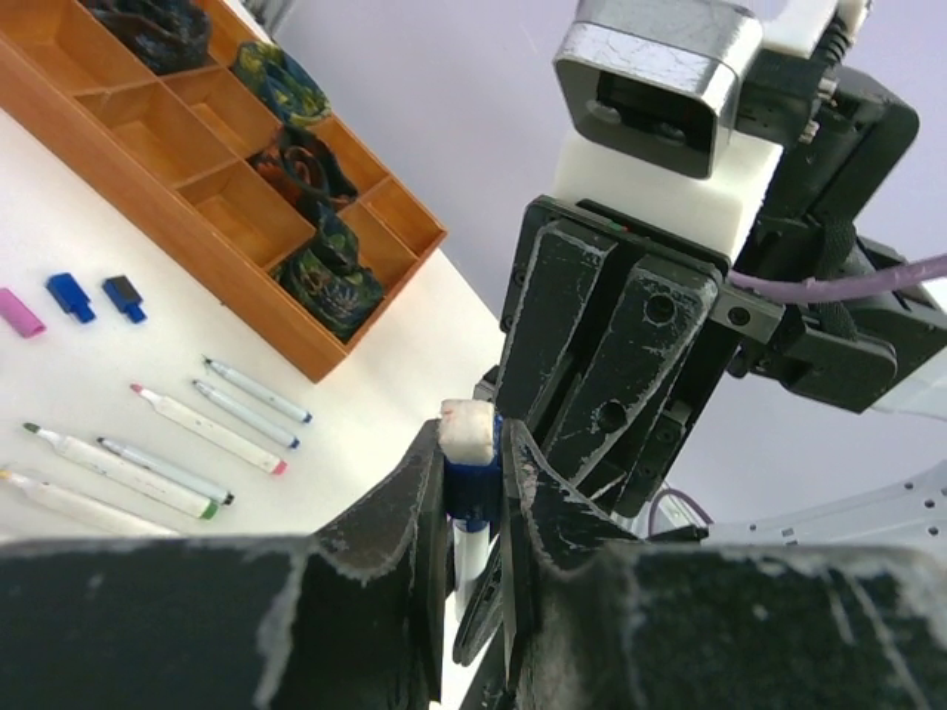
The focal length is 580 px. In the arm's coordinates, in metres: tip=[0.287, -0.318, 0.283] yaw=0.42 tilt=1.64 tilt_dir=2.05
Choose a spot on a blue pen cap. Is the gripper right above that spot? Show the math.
Blue pen cap: at (471, 487)
Spot straight below the gripper: (136, 676)
Error right in the image ≈ -0.010 m, ignoring height (the point only appears right of the landing spot because of the viewpoint)
Error up in the image ≈ -0.026 m, ignoring height (the point only appears above the landing spot because of the viewpoint)
Image right, in the arm's axes = (cos(yaw), sin(yaw)) = (cos(0.42), sin(0.42)) = (0.913, 0.408)
Image up, in the arm's axes = (-sin(yaw), cos(yaw)) = (-0.408, 0.913)
Move = error right * image right + error up * image up = -0.010 * (0.913, 0.408) + (-0.026) * (-0.408, 0.913) = (0.001, -0.028) m
Goal = tip + move = (0.287, -0.318) + (0.001, -0.028) = (0.288, -0.346) m
Length of the move = sqrt(0.001^2 + (-0.028)^2) = 0.028 m
Lined up (within 0.02 m)? 0.028 >= 0.02, so no
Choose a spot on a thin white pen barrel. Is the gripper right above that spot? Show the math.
Thin white pen barrel: at (150, 484)
Spot straight below the gripper: (136, 676)
Error right in the image ≈ -0.034 m, ignoring height (the point only appears right of the landing spot because of the viewpoint)
Error up in the image ≈ 0.096 m
Image right, in the arm's axes = (cos(yaw), sin(yaw)) = (cos(0.42), sin(0.42)) = (0.913, 0.408)
Image up, in the arm's axes = (-sin(yaw), cos(yaw)) = (-0.408, 0.913)
Move = error right * image right + error up * image up = -0.034 * (0.913, 0.408) + 0.096 * (-0.408, 0.913) = (-0.070, 0.074) m
Goal = tip + move = (0.287, -0.318) + (-0.070, 0.074) = (0.217, -0.244) m
Length of the move = sqrt((-0.070)^2 + 0.074^2) = 0.102 m
Lined up (within 0.02 m)? 0.102 >= 0.02, so no
